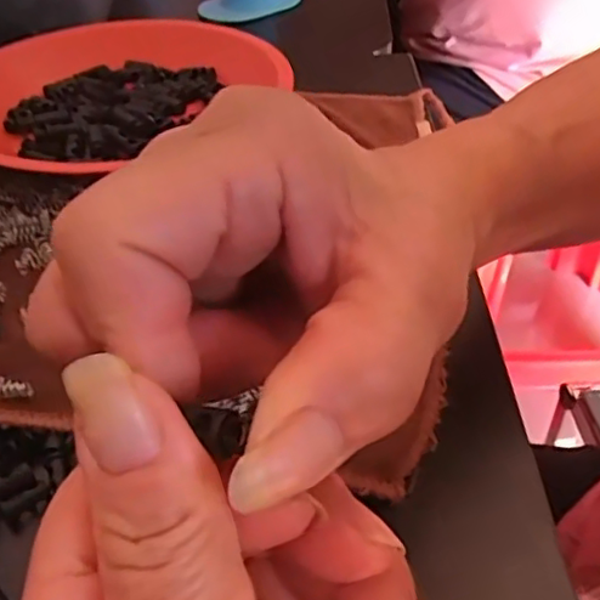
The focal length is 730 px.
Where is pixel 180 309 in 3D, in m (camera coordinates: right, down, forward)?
(-0.022, 0.002, 0.135)

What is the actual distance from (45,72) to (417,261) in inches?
15.50

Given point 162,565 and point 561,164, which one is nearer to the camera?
point 162,565

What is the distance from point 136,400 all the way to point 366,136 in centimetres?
32.0

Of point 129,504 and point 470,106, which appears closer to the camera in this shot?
point 129,504

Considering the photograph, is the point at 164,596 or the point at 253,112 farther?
the point at 253,112

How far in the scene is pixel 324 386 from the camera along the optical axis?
0.13m

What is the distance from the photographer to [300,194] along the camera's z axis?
0.14 m

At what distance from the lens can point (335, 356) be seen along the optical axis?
12.9cm

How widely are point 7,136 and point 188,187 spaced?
33.3cm

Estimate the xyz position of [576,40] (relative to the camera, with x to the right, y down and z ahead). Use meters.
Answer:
(0.293, -0.275, 0.779)

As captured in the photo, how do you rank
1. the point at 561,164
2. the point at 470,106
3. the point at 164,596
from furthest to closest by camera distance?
1. the point at 470,106
2. the point at 561,164
3. the point at 164,596

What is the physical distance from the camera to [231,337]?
0.15 metres

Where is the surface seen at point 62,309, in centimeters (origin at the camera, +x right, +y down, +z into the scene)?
(-4.6, 0.2, 14.1)

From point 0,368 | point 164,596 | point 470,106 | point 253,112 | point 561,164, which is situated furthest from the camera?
point 470,106

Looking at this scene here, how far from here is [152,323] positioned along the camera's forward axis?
133 millimetres

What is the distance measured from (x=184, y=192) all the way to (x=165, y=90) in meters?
0.33

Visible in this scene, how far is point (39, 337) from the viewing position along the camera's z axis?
0.473ft

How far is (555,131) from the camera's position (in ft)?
0.79

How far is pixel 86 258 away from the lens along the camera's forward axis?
13.0 cm

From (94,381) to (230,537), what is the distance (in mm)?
36

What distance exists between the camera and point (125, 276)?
129 millimetres

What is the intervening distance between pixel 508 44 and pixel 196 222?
0.77 m
